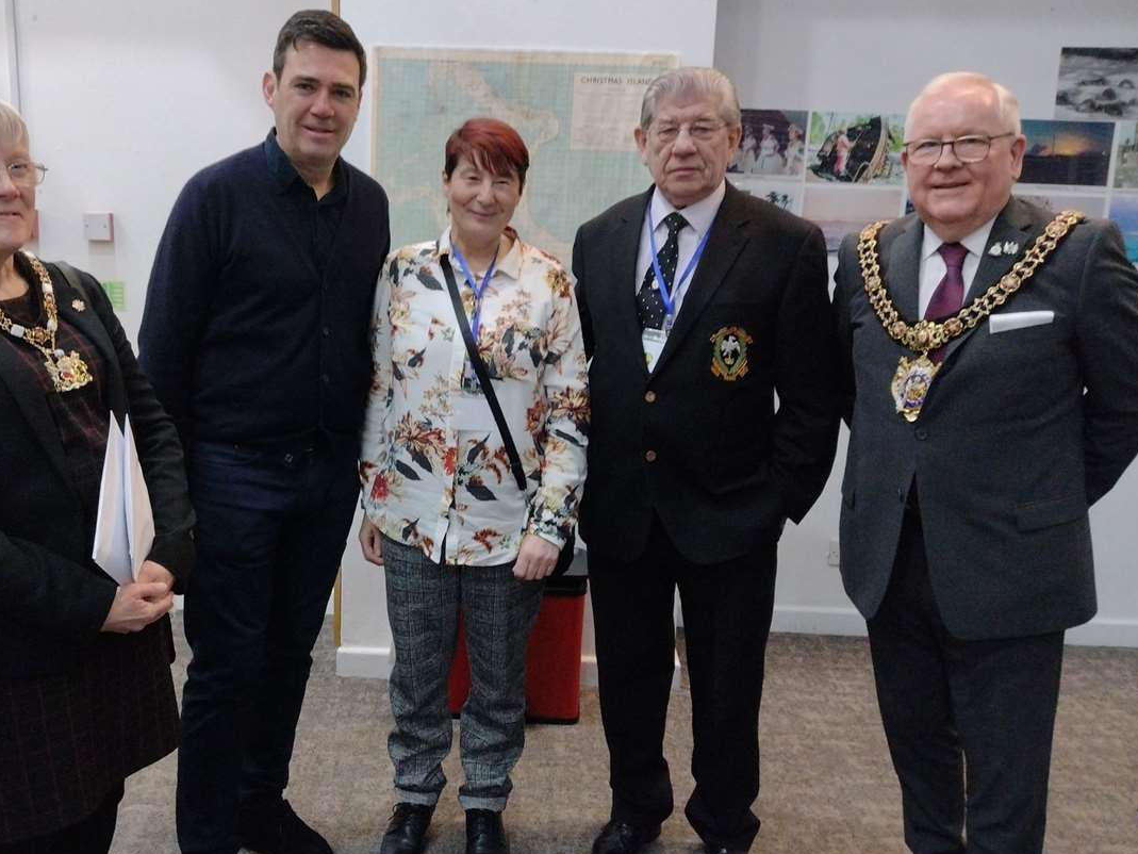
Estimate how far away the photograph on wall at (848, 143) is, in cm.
331.4
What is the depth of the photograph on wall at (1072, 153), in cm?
328.7
